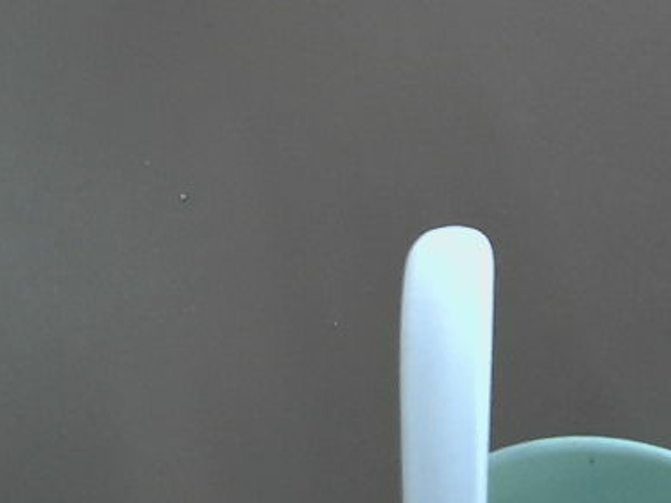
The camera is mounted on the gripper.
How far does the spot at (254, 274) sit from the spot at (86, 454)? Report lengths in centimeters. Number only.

10.9

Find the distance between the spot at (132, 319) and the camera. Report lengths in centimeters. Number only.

35.1

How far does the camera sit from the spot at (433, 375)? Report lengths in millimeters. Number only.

155

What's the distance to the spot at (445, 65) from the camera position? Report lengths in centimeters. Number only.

29.3

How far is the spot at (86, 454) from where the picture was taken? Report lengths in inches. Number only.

13.8

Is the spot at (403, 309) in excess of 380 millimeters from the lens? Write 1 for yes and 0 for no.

0

